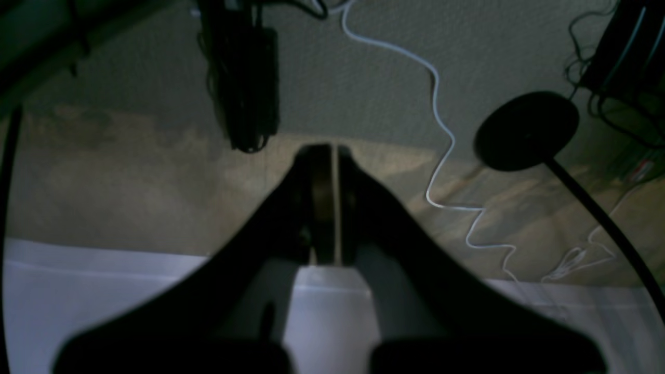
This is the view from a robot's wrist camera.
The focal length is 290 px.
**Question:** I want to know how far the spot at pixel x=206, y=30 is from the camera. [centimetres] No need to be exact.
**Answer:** The camera is 49 cm from the spot at pixel x=206, y=30.

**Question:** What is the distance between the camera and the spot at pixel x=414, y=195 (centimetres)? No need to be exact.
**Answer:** Somewhere near 82 cm.

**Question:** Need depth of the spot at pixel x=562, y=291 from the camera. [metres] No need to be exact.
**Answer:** I'd estimate 1.27 m.

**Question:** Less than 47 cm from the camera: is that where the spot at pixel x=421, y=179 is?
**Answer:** no

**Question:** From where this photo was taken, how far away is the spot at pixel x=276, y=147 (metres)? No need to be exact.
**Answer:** 0.69 m, roughly.

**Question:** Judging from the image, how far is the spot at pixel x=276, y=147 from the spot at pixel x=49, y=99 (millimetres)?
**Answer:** Around 475 mm, point to point.

